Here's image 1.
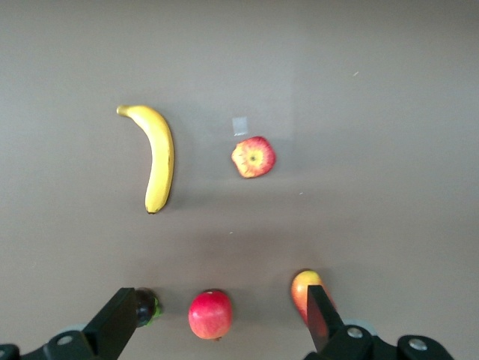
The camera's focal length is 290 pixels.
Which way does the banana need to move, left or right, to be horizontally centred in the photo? Right
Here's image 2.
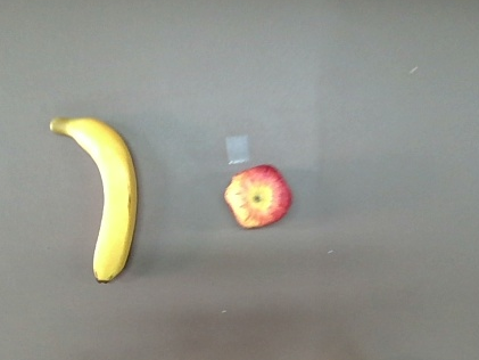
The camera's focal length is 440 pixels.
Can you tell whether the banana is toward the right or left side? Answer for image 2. Left
